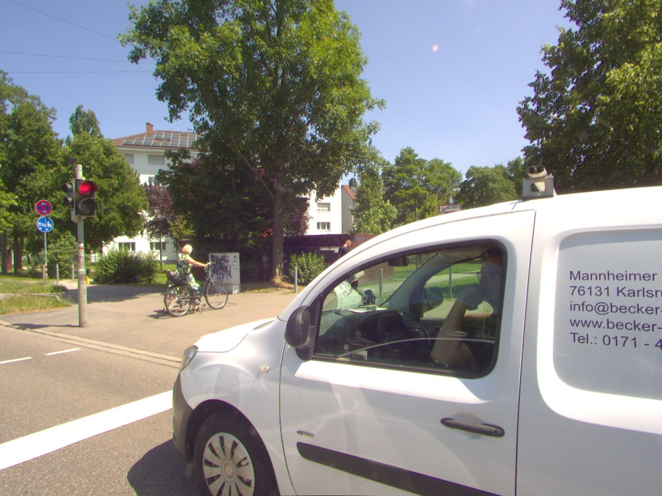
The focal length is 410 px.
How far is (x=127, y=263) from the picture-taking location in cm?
1973

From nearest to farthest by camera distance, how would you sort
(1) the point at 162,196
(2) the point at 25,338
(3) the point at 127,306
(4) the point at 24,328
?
(2) the point at 25,338, (4) the point at 24,328, (3) the point at 127,306, (1) the point at 162,196

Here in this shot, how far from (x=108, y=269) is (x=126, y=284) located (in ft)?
5.64

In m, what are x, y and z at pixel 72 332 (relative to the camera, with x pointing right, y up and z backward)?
(-5.22, -1.64, -8.09)

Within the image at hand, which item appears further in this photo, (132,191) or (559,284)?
(132,191)

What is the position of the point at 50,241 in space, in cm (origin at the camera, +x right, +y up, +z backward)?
(-1995, 46, -2856)

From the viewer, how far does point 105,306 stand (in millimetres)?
11086

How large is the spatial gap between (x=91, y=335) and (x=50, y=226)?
10906mm

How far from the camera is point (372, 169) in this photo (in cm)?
1765

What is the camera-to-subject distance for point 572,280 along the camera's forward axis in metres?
1.52

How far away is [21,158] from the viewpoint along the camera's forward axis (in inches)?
1290

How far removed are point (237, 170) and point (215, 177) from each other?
71.8 inches

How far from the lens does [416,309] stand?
3351 millimetres

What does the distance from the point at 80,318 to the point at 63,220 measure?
22.9 m

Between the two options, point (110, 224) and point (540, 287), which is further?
point (110, 224)

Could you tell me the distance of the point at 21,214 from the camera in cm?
3296

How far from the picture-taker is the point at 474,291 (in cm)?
186

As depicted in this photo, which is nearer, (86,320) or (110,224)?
(86,320)

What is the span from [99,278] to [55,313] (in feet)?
38.5

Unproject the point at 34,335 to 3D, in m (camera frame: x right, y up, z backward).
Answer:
(-5.88, -1.68, -7.92)

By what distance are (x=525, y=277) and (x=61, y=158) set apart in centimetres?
3981

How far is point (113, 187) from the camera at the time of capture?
29.7 m

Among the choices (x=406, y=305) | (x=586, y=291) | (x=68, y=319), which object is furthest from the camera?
(x=68, y=319)
